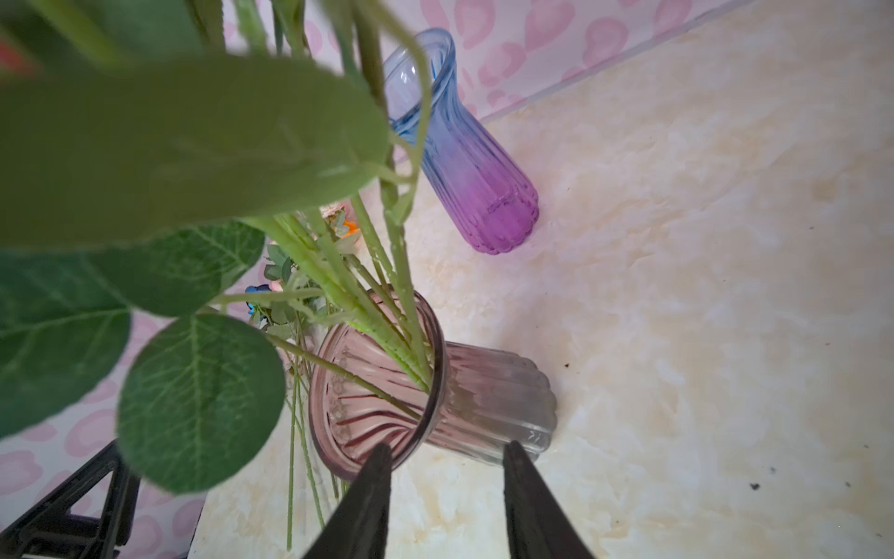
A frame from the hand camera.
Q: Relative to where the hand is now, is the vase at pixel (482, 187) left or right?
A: right
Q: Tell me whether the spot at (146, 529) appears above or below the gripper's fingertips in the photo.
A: below
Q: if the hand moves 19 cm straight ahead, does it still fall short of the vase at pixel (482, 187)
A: yes
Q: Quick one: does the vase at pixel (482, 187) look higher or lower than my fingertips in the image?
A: higher
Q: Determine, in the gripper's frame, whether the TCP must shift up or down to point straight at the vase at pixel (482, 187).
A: up
